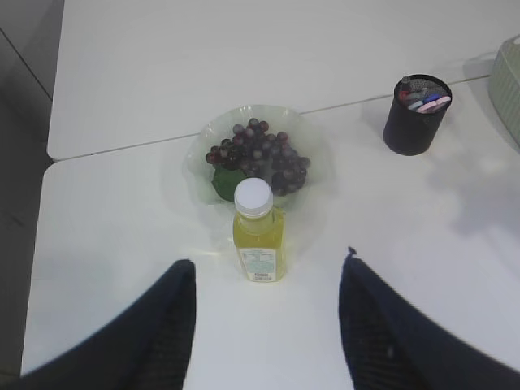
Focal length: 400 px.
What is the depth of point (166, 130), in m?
0.736
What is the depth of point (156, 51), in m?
0.854
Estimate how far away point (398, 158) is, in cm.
66.3
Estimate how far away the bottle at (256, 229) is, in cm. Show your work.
Actual span: about 5.9 cm
Edges: (233, 230), (283, 229)
Span in the image = sqrt((283 - 233)^2 + (230 - 229)^2) = 50 px
Depth = focal length * actual span / span in the image = 400 * 5.9 / 50 = 47.2 cm
